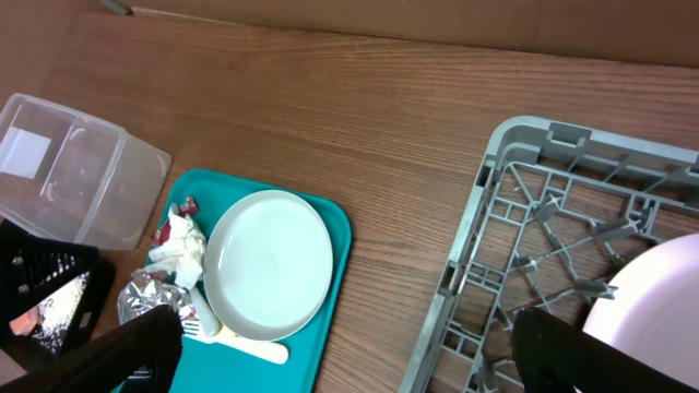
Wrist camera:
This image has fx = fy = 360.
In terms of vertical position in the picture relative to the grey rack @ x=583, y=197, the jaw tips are further down.
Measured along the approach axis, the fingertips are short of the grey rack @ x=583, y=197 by 24.9cm.
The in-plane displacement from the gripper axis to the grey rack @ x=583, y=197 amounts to 23.5cm to the right and 7.7cm down.
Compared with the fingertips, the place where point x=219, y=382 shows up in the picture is lower.
